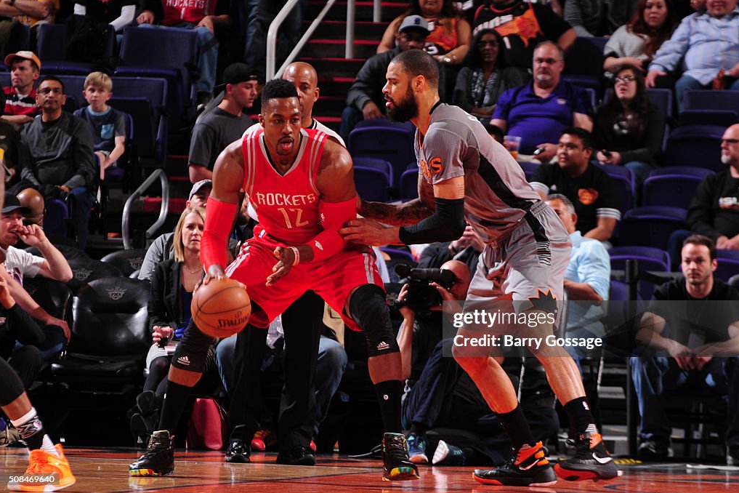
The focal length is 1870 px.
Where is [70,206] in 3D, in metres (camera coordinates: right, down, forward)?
(-2.45, -0.33, 15.28)

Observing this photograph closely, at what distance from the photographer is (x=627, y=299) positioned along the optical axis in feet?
39.2

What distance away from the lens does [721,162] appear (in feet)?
52.7

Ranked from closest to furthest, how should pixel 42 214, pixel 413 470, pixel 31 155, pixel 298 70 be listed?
1. pixel 413 470
2. pixel 298 70
3. pixel 42 214
4. pixel 31 155

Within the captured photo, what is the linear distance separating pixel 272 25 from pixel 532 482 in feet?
34.8

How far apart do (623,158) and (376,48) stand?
5634 millimetres

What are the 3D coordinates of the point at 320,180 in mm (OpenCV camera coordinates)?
(-218, -294, 8352)

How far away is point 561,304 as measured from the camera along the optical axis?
8.47 meters

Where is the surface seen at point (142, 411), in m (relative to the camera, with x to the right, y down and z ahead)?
(-1.28, 0.93, 10.51)

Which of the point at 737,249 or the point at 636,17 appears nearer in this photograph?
the point at 737,249

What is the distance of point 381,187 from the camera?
15070 millimetres

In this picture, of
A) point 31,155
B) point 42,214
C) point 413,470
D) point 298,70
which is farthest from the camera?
point 31,155

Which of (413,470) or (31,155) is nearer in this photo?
(413,470)

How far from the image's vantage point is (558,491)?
735 centimetres

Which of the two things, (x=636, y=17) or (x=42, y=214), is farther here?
(x=636, y=17)

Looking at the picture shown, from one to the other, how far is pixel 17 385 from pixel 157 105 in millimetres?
11258

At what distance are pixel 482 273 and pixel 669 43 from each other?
990cm

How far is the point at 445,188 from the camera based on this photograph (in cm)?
768

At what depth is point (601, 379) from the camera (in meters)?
12.4

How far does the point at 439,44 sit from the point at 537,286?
11271 millimetres

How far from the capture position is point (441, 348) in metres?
10.9

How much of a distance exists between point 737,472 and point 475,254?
7.99 ft

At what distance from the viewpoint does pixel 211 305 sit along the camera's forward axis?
7578 millimetres
